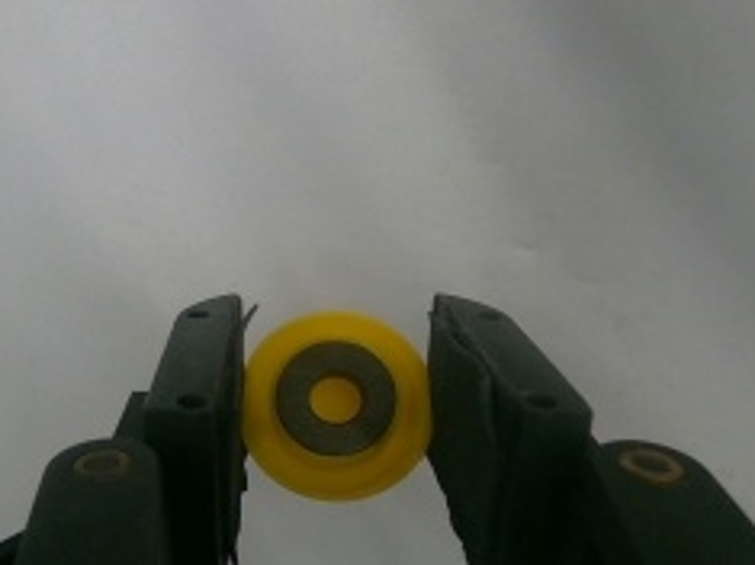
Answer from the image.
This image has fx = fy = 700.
would the small round yellow wheel be more than 10 mm across
yes
The small round yellow wheel — depth? [millimetres]
approximately 88 mm
